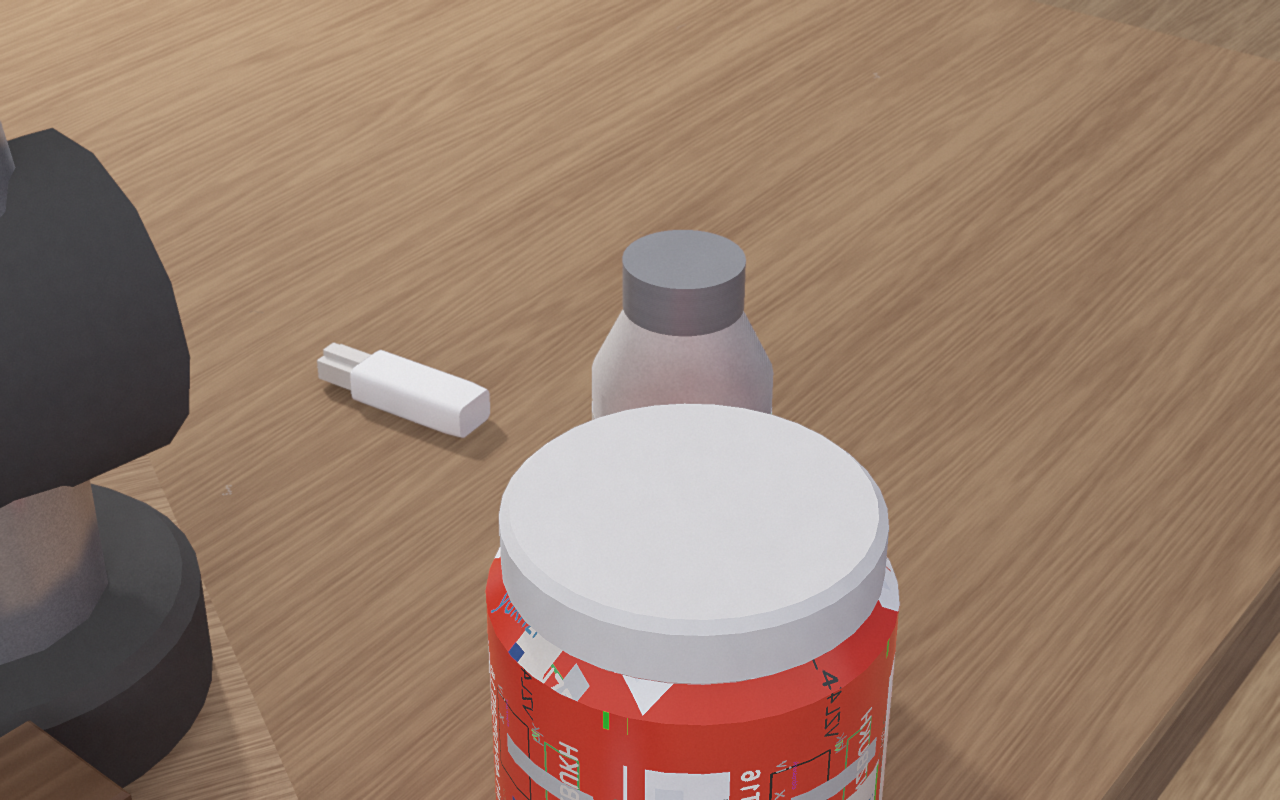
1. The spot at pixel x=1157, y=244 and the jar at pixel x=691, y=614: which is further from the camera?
the spot at pixel x=1157, y=244
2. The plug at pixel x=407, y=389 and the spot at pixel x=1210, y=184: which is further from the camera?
the spot at pixel x=1210, y=184
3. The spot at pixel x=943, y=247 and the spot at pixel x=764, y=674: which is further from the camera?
the spot at pixel x=943, y=247
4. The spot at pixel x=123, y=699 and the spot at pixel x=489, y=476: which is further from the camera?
the spot at pixel x=489, y=476
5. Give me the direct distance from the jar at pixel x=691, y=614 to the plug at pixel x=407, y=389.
27.0 cm
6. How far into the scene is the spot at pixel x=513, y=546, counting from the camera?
37.7 cm
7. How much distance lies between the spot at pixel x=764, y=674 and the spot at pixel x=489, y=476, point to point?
24.1 cm
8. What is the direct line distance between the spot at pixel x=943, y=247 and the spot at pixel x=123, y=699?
35.7 cm
